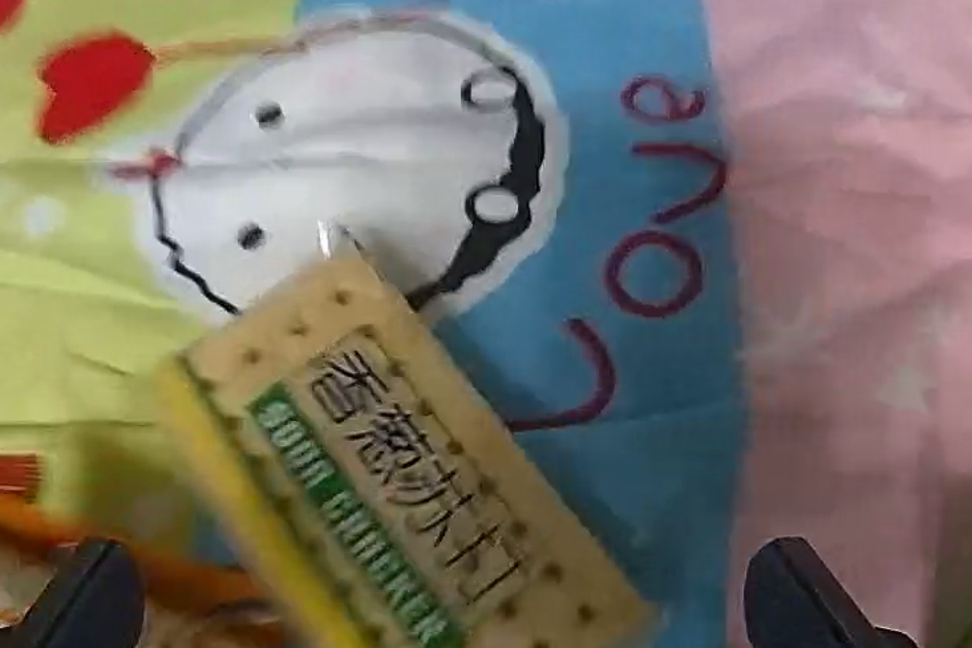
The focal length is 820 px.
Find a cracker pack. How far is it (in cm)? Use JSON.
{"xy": [396, 515], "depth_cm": 14.7}
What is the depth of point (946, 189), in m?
0.179
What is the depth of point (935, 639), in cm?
14.1
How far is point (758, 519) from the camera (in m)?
0.157
